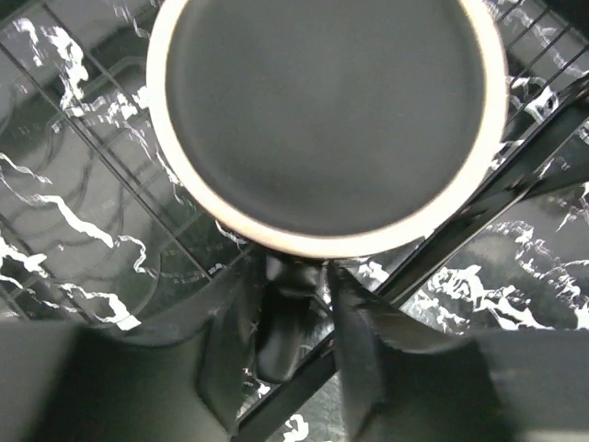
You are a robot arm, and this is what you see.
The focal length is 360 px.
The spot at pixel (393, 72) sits 94 millimeters from the camera.
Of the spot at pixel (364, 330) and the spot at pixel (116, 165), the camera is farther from the spot at pixel (116, 165).
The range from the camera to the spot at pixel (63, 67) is 250 millimeters.
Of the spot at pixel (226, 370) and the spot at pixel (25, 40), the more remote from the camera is the spot at pixel (25, 40).
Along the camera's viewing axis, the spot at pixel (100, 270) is 230 millimeters out.
